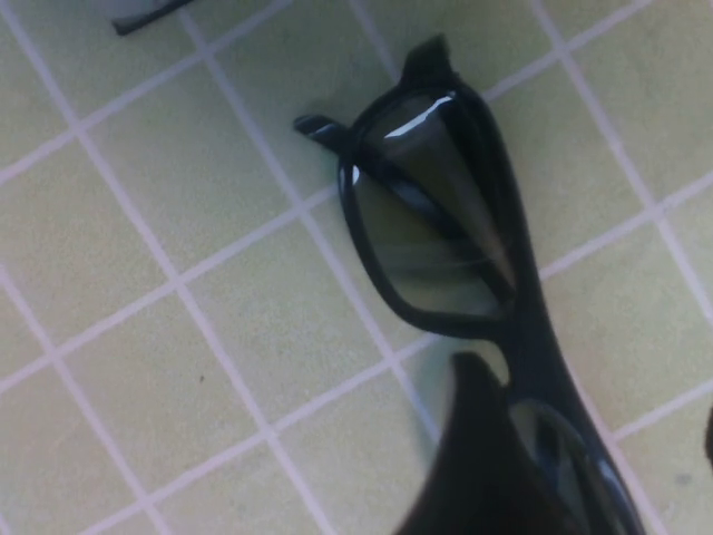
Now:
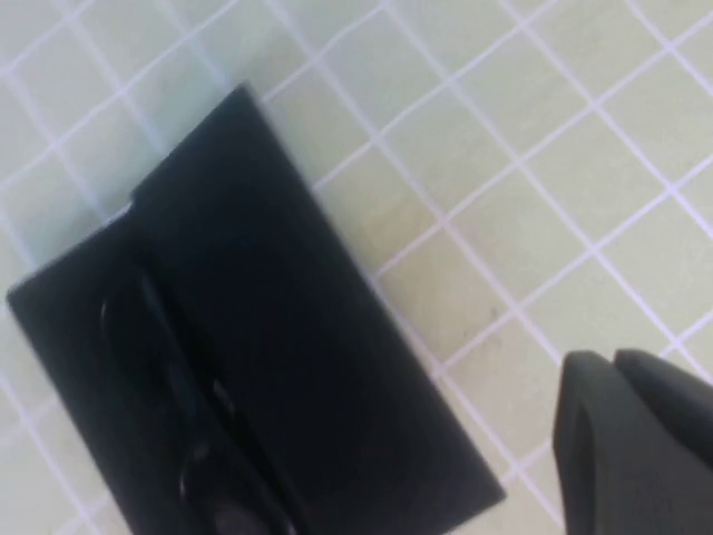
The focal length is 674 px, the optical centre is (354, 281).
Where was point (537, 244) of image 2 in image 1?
out of view
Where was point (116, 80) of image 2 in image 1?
out of view
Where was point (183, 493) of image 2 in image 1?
out of view
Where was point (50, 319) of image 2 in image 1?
out of view
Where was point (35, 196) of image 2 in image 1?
out of view
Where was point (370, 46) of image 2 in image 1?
out of view
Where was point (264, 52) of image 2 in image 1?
out of view
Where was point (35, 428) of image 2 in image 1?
out of view
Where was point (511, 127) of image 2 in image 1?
out of view
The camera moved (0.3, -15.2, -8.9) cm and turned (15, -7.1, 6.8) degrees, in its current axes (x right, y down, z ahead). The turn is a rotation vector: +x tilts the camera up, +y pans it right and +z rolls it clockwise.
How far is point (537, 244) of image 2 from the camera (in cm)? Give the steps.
In image 1: out of view, so can't triangulate
Estimated depth ≈ 29.1 cm
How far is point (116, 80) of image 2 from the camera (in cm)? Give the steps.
In image 1: out of view, so can't triangulate
Estimated depth ≈ 33.6 cm
